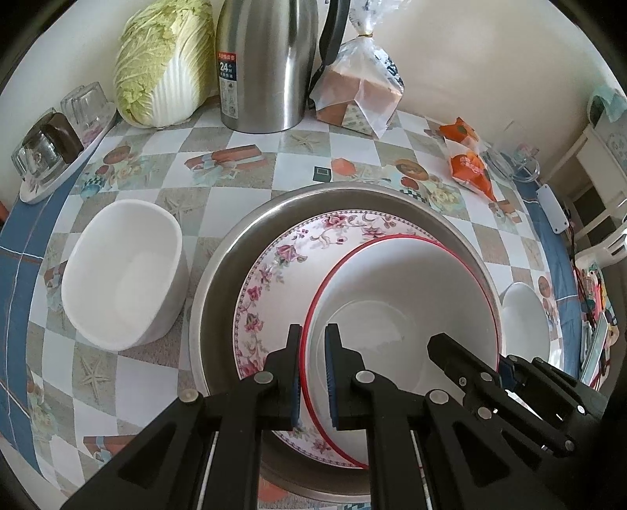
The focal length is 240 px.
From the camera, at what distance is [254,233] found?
161 mm

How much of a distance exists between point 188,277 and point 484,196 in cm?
41.6

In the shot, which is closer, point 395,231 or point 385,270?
point 385,270

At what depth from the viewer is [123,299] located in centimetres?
17.4

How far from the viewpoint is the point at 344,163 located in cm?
27.6

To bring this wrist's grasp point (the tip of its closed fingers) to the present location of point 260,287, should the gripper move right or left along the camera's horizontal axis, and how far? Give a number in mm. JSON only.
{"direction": "left", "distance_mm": 33}

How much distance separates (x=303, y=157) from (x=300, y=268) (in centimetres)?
16.6

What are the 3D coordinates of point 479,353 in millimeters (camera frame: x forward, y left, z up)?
(114, -102, -51)

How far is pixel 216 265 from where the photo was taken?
0.15 m

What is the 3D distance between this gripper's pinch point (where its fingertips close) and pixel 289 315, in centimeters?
4.0

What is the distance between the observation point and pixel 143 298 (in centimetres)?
17.9

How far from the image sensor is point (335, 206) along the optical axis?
7.07 inches

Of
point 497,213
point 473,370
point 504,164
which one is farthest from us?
point 504,164

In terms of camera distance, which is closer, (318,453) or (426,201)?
(318,453)

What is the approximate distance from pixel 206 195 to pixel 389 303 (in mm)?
207

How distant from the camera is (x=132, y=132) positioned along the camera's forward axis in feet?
0.85

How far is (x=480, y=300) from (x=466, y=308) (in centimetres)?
1.2

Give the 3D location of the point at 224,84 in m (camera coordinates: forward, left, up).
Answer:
(0.219, 0.109, 0.229)

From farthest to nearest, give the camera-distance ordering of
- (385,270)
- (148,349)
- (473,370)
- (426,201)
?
1. (426,201)
2. (148,349)
3. (385,270)
4. (473,370)

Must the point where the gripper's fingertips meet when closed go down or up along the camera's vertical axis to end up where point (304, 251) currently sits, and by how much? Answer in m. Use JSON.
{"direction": "up", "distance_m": 0.048}

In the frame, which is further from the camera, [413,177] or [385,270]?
[413,177]

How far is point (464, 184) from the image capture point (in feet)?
0.97

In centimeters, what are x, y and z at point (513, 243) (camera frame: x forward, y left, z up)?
(28.4, -32.3, 4.3)

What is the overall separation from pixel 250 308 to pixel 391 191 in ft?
0.49

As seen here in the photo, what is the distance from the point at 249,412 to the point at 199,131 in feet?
1.14

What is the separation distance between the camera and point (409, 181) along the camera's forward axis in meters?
0.28

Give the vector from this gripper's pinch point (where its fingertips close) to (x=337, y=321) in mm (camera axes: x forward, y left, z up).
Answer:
(15, -16, 3)
